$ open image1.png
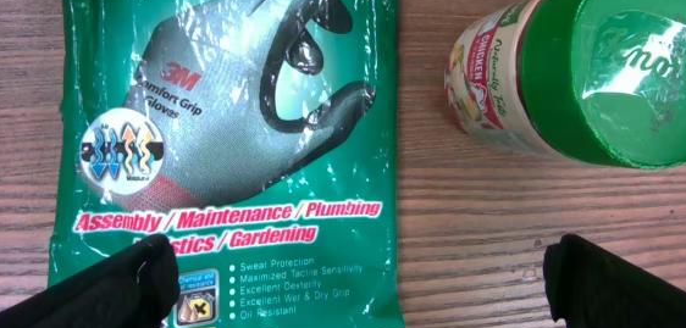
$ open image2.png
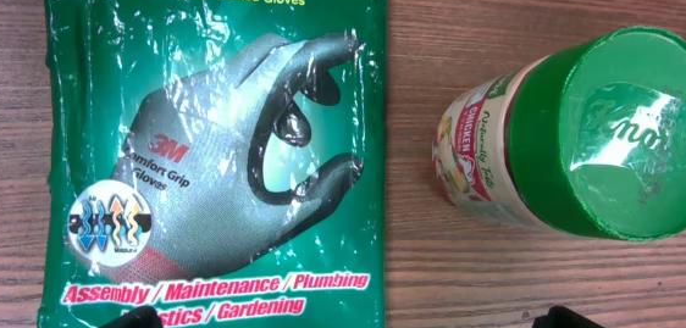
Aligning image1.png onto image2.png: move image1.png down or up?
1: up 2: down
2
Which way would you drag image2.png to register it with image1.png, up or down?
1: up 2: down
1
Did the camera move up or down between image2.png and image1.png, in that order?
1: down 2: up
1
